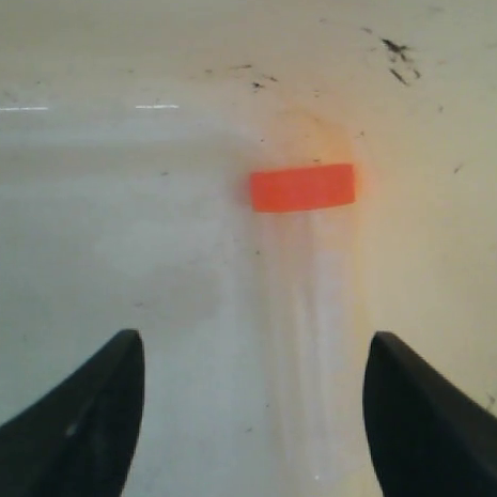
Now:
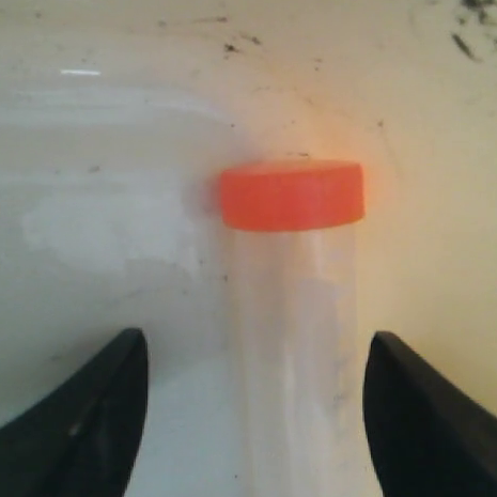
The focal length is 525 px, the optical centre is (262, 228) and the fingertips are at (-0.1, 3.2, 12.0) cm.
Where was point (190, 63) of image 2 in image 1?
[230, 97]
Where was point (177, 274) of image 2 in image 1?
[223, 247]
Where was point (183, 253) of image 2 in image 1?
[225, 233]
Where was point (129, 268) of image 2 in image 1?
[188, 244]
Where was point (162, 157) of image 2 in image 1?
[212, 166]
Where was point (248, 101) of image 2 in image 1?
[272, 122]
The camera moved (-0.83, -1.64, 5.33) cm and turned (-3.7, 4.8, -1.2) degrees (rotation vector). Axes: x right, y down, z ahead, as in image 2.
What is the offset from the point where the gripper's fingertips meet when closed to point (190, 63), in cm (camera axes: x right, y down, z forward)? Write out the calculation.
In image 1: (230, 97)
Lens distortion: small
Corrected for the turn = (230, 97) rotated by (3.7, -4.8, 1.2) degrees = (188, 58)
Parallax in y = 58 - 63 = -5 px, too small to triangulate
Depth by eye: about 11.8 cm
Right of the camera = (x - centre x) * depth / focal length = (190 - 262) * 11.8 / 525 = -1.6 cm
Down from the camera = (y - centre y) * depth / focal length = (63 - 228) * 11.8 / 525 = -3.7 cm
Offset = (right, down, depth) - fingertips = (-1.6, -3.7, 11.8) - (-0.1, 3.2, 12.0) = (-1.5, -6.9, -0.2) cm
Between the fingers? no
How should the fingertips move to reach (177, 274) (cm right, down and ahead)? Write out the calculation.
In image 1: (223, 247)
Lens distortion: small
Corrected for the turn = (223, 247) rotated by (3.7, -4.8, 1.2) degrees = (178, 212)
Parallax in y = 212 - 274 = -62 px
Pixels from centre = 212 - 228 = -16 px
Depth = (focal length * move down - pixels from centre * move ahead) / parallax = (525 * (-1.64) - (-16) * 5.33) / (-62) = (-861 - (-85.28)) / (-62) = -775.72 / (-62) = 12.5 cm
Right of the camera = (x - centre x) * depth / focal length = (177 - 262) * 12.5 / 525 = -2.0 cm
Down from the camera = (y - centre y) * depth / focal length = (274 - 228) * 12.5 / 525 = 1.1 cm
Offset = (right, down, depth) - fingertips = (-2.0, 1.1, 12.5) - (-0.1, 3.2, 12.0) = (-1.9, -2.1, 0.5) cm
Between the fingers? maybe
